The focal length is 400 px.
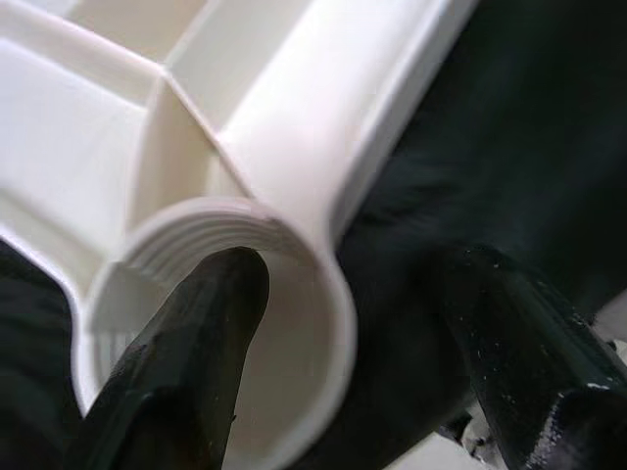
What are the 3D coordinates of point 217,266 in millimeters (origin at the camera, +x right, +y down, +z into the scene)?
(-21, 7, 82)

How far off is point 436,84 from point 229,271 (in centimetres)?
7.9

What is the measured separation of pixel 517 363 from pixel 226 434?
2.02 inches

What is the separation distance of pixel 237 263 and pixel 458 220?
2.56 inches

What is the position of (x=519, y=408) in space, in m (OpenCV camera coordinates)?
(0.031, 0.027, 0.061)

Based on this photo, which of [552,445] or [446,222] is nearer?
[552,445]

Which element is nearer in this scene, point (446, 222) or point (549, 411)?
point (549, 411)

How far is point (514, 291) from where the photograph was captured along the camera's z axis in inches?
2.76

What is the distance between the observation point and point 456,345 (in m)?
0.100

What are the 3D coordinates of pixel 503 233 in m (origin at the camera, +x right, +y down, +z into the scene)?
(0.053, 0.000, 0.112)

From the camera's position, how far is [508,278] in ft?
0.239

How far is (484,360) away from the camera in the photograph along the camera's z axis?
74mm

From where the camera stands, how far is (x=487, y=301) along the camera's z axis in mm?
74

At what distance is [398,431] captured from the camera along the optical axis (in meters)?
0.101

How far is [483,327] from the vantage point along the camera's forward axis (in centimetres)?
7.5

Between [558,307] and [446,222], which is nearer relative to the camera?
[558,307]

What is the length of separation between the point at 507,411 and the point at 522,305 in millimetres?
18

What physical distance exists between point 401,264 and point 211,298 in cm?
6.0

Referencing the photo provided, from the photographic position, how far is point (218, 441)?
2.63 inches

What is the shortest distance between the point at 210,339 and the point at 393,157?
0.262 feet

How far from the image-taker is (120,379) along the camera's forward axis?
0.061m
